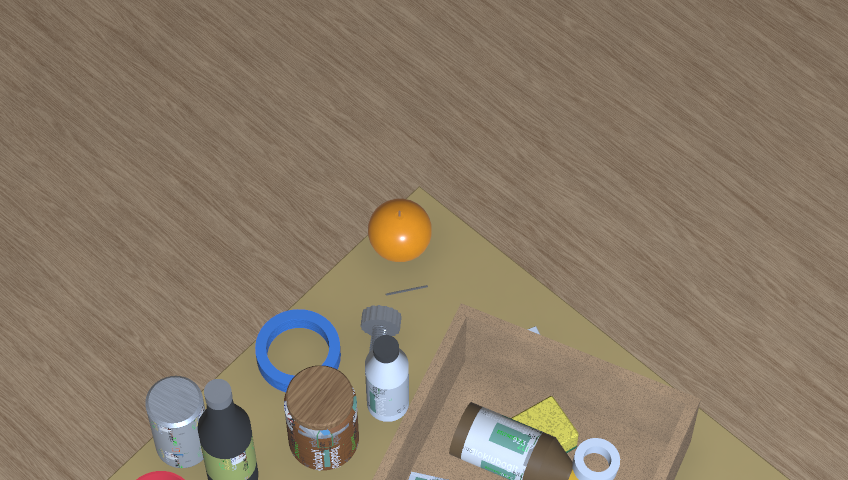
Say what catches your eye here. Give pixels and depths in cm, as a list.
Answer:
- bottle (387,380): 271.6 cm
- jar (321,418): 267.6 cm

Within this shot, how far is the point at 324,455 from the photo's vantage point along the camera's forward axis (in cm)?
273.6

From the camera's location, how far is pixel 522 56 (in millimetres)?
3864

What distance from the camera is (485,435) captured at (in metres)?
2.686

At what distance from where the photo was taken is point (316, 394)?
2.690 m

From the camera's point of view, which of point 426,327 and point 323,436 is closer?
point 323,436

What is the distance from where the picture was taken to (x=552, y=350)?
2.722 meters

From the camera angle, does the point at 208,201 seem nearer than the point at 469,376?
No

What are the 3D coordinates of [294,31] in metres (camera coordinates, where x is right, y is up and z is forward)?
(-0.214, 0.344, 3.889)

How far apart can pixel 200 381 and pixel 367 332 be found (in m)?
0.778

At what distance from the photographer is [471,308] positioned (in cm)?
274.9

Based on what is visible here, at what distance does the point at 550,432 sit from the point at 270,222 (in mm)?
1063

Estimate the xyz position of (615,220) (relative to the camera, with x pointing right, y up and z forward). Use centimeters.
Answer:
(30.2, 3.1, 371.4)

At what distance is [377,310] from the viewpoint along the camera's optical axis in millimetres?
2830

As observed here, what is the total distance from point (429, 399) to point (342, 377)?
0.343ft

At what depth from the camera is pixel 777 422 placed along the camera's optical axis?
11.627 feet

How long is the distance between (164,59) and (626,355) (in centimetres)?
128.9

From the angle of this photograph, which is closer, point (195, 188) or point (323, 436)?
point (323, 436)
